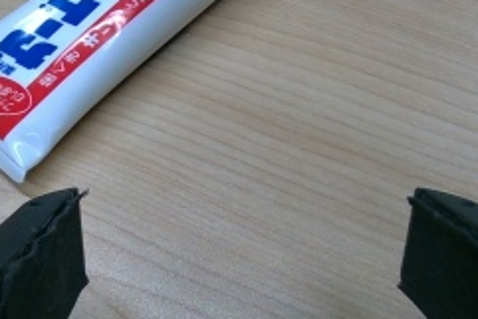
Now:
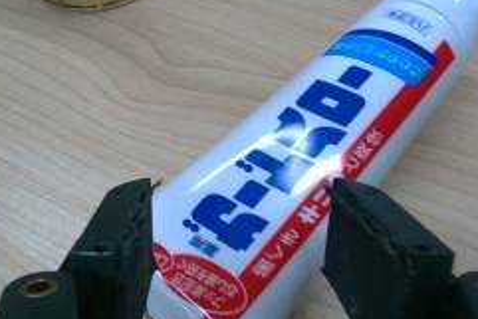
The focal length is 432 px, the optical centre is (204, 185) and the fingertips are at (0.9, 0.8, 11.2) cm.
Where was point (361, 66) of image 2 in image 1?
out of view
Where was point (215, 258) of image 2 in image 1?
[11, 76]
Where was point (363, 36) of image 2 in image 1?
out of view
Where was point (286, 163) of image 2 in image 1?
[79, 5]
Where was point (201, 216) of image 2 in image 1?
[5, 47]
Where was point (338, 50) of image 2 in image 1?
out of view
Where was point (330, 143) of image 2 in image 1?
out of view
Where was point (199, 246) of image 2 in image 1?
[0, 68]
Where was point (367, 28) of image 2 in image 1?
out of view
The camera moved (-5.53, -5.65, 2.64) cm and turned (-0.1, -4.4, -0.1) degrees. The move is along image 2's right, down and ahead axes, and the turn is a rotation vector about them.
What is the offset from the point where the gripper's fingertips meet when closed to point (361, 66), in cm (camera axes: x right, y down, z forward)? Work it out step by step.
Match in image 1: out of view, so can't triangulate
Depth by eye ~ 13.2 cm
Right of the camera = (x - centre x) * depth / focal length = (361 - 204) * 13.2 / 432 = 4.8 cm
Down from the camera = (y - centre y) * depth / focal length = (66 - 185) * 13.2 / 432 = -3.6 cm
From the fingertips = (right, down, depth) - fingertips = (4.8, -3.6, 13.2) - (0.9, 0.8, 11.2) = (3.9, -4.4, 2.0) cm
Would the fingertips close on that exact spot? no
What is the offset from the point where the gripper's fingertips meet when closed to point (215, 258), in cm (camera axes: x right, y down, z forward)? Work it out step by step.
Match in image 1: (11, 76)
Lens distortion: small
Corrected for the turn = (11, 76) rotated by (0.1, 4.4, 0.1) degrees = (50, 78)
Parallax in y = 78 - 258 = -180 px
Pixels from centre = 78 - 185 = -107 px
Depth = (focal length * move down - pixels from centre * move ahead) / parallax = (432 * (-5.65) - (-107) * 2.64) / (-180) = (-2440.8 - (-282.48)) / (-180) = -2158.32 / (-180) = 12.0 cm
Right of the camera = (x - centre x) * depth / focal length = (215 - 204) * 12.0 / 432 = 0.3 cm
Down from the camera = (y - centre y) * depth / focal length = (258 - 185) * 12.0 / 432 = 2.0 cm
From the fingertips = (right, down, depth) - fingertips = (0.3, 2.0, 12.0) - (0.9, 0.8, 11.2) = (-0.6, 1.2, 0.8) cm
Would the fingertips close on that exact spot? maybe
